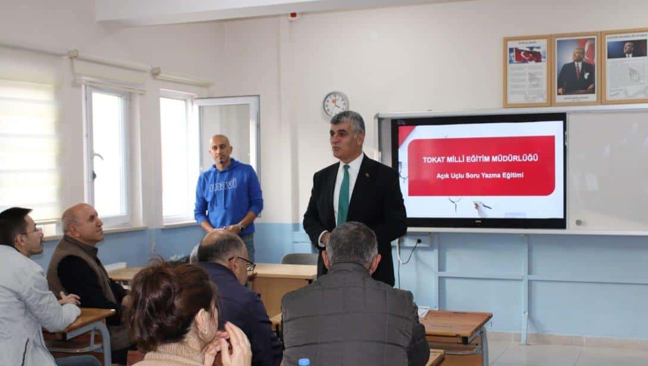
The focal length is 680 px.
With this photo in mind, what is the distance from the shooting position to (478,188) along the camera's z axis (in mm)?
6141

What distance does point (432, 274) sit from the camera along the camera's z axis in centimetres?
642

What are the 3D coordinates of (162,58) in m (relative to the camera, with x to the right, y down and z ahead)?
(-1.54, -1.19, 6.46)

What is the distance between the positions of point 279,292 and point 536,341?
2.53 m

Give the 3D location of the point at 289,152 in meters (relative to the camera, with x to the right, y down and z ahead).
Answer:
(-0.36, -0.32, 6.97)

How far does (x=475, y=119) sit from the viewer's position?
20.0ft

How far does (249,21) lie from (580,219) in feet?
12.7

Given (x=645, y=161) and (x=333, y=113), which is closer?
(x=645, y=161)

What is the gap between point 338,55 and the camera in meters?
6.84

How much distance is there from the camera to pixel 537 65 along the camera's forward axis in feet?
19.9

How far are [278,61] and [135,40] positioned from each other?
1559 millimetres

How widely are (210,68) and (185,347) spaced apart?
5.86m

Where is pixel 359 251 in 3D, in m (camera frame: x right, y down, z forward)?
(0.12, 0.24, 2.34)

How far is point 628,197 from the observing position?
5.70 meters

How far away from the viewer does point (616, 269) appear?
589 centimetres

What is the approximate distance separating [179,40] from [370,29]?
74.7 inches

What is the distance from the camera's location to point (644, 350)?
5.83 m

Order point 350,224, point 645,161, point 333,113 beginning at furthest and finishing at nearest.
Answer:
point 333,113, point 645,161, point 350,224

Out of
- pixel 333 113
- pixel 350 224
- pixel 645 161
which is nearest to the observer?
pixel 350 224

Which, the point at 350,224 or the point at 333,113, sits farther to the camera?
the point at 333,113

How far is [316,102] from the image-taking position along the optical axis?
22.8ft

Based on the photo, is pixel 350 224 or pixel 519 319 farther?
pixel 519 319

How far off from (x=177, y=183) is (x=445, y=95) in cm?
283
